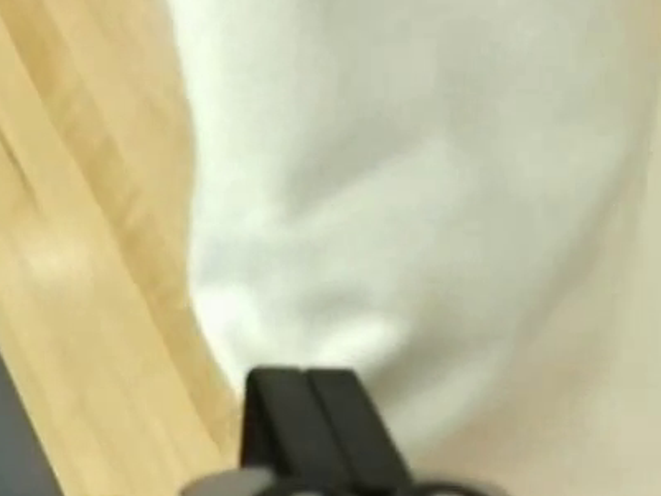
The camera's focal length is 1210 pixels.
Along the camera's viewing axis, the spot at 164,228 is 17 inches out.
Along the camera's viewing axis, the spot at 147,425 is 18 inches out.
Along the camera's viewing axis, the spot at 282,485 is 5 inches out.
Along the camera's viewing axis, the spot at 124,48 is 17 inches out.
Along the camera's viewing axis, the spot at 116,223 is 18 inches out.
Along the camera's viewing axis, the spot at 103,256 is 18 inches out.
